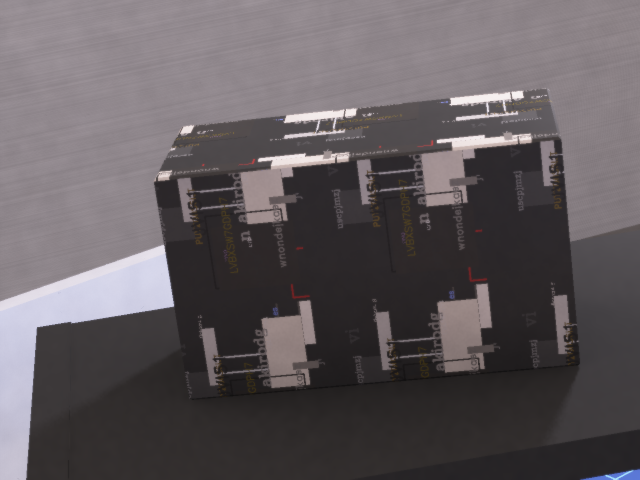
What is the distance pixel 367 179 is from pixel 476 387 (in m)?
0.07

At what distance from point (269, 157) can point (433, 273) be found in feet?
0.20

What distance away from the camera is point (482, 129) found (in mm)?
537

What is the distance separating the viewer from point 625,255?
631mm

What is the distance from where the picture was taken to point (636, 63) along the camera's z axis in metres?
3.95

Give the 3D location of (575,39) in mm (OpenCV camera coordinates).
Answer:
(573, -450, 3880)

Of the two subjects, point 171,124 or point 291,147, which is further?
point 171,124

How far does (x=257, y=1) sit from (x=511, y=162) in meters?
3.10

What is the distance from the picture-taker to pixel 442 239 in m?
0.53

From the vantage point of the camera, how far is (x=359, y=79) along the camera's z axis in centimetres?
371.3

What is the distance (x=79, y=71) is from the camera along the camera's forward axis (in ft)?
11.43

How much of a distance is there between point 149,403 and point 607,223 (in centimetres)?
355.7

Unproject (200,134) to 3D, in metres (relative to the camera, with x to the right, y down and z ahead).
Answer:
(-0.040, -0.035, 0.574)

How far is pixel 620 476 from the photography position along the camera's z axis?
1.20 meters

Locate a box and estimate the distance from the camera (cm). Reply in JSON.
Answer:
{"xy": [370, 245], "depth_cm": 53.4}

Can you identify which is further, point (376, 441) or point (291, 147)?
point (291, 147)

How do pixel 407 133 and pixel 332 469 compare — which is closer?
pixel 332 469

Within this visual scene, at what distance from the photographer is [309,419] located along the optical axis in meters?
0.53
